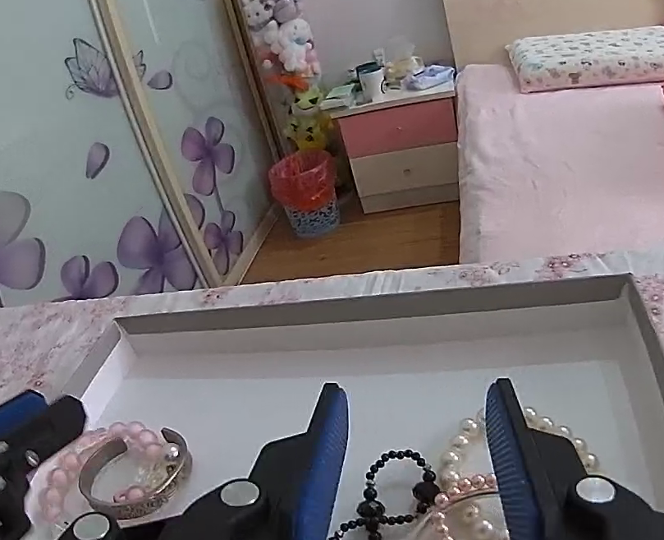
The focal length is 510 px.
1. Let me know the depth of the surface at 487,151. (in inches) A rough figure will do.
47 in.
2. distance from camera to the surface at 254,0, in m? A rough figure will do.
1.79 m.
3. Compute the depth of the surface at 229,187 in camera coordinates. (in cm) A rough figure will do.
191 cm.
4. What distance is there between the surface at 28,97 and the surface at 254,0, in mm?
1078 mm.
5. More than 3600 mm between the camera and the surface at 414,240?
No.
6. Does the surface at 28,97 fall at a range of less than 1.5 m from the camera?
Yes.
